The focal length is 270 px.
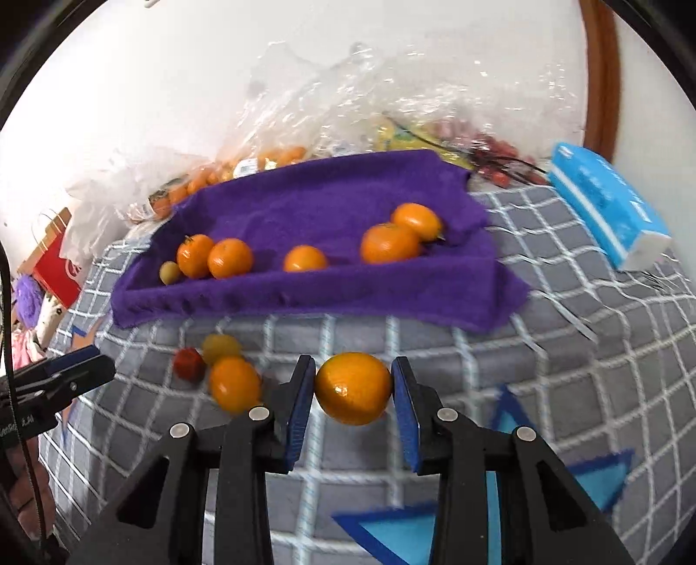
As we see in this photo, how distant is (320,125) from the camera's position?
0.340 metres

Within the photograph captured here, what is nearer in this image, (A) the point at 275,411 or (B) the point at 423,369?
(A) the point at 275,411

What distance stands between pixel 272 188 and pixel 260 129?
0.133 m

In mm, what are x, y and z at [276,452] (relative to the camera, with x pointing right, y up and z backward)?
(-22, -44, -64)

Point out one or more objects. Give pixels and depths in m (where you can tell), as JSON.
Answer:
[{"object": "yellow fruit", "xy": [221, 347], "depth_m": 0.158}, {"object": "blue tissue pack", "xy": [607, 204]}, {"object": "small yellow-green fruit", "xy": [170, 272], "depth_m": 0.227}, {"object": "purple towel", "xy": [313, 204], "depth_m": 0.289}, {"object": "red fruit", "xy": [188, 363], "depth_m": 0.155}, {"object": "red paper bag", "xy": [57, 265]}]

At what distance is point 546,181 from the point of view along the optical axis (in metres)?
0.260

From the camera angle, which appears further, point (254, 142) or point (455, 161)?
point (254, 142)

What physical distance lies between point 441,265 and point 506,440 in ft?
0.358

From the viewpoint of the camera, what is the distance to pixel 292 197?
31.1cm

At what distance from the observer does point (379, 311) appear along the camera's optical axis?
17.5cm

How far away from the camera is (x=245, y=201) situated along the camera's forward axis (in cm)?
32.0

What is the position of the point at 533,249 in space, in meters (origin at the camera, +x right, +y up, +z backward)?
(0.160, 0.041, -0.197)

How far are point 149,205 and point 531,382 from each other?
1.765 feet

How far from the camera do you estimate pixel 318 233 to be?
24.9 centimetres

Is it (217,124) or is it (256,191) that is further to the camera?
(217,124)

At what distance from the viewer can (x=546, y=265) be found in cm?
18.2

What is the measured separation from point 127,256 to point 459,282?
1.453 ft

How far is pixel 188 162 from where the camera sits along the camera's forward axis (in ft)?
1.186
